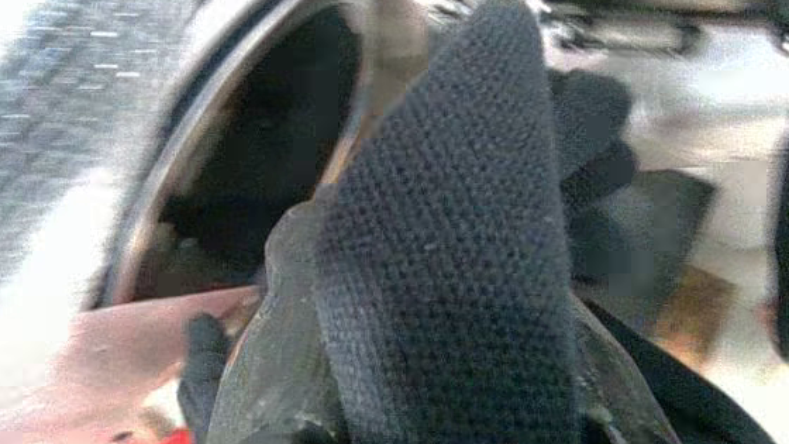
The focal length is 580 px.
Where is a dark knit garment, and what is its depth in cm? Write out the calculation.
Position in the image: (445, 317)
Edge pixels: (318, 279), (565, 257)
Span in the image = sqrt((565 - 318)**2 + (279 - 257)**2) = 248 px
Physical span ~ 2.5 cm
Depth = focal length * physical span / span in the image = 580 * 2.5 / 248 = 5.8 cm
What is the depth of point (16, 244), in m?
0.18
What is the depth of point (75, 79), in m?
0.17
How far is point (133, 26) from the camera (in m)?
0.19
